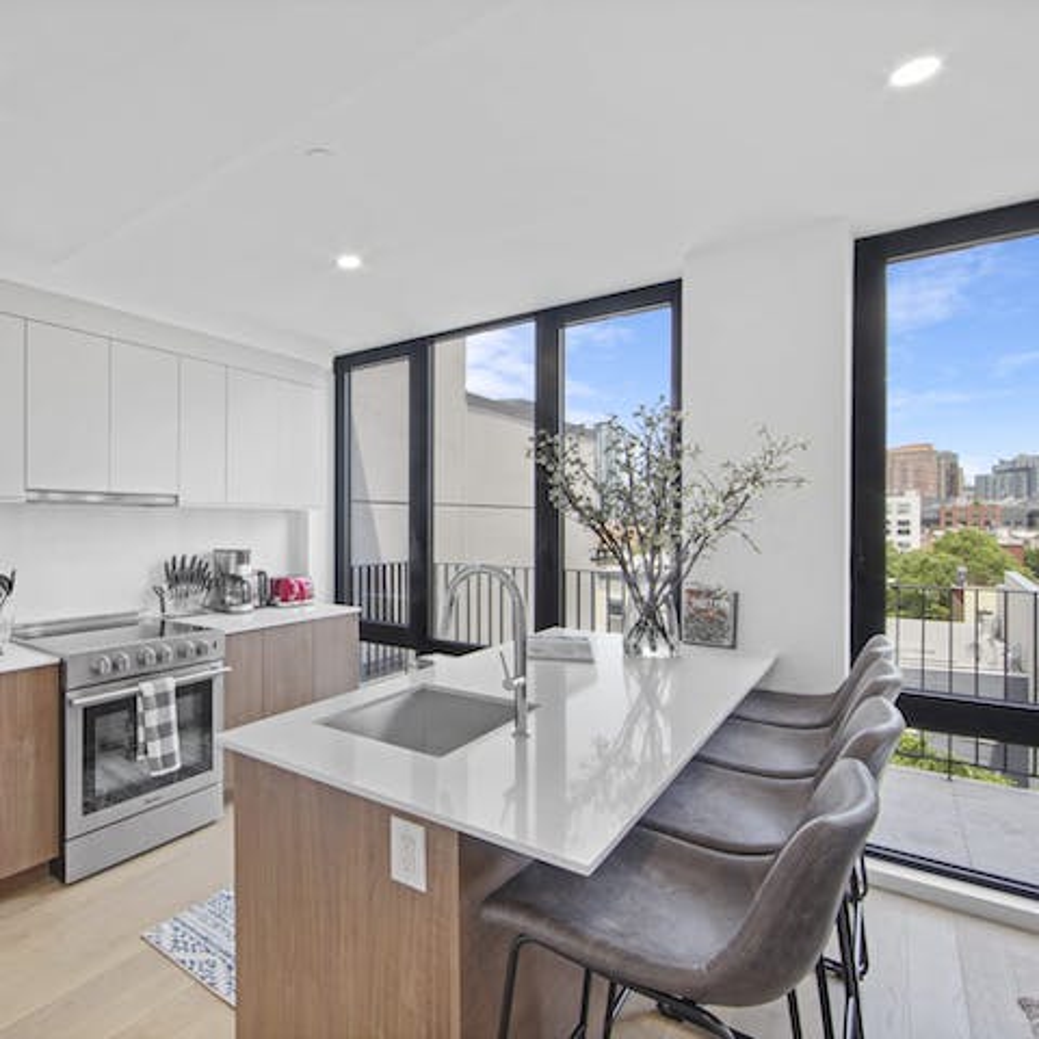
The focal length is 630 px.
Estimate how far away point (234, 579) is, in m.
3.590
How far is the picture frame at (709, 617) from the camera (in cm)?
263.9
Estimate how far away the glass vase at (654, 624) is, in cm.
240.2
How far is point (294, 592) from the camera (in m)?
3.824
